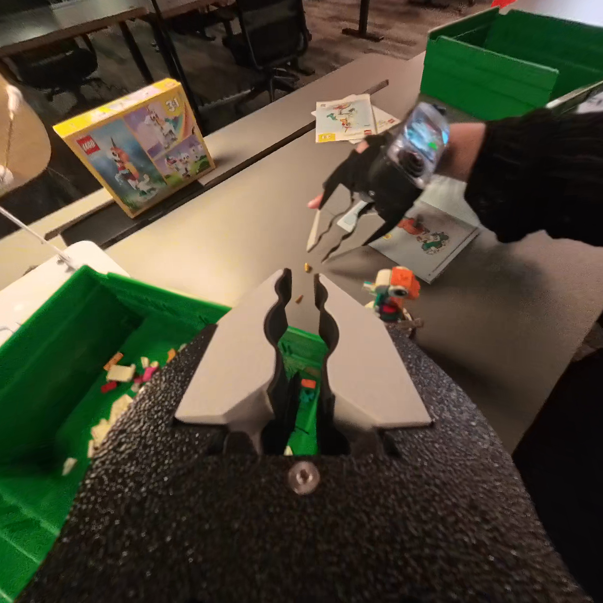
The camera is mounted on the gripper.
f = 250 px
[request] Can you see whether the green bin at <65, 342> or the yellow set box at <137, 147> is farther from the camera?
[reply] the yellow set box
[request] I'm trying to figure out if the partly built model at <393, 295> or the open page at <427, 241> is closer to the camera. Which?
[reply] The partly built model is closest.
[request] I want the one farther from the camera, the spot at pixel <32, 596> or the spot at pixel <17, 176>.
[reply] The spot at pixel <17, 176> is the farther one.
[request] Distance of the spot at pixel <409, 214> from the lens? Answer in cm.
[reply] Maybe 40.8 cm.
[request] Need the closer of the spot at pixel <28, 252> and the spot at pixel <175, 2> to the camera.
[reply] The spot at pixel <28, 252>.
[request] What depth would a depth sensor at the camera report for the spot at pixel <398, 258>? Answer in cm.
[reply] The camera is 36.9 cm from the spot at pixel <398, 258>.
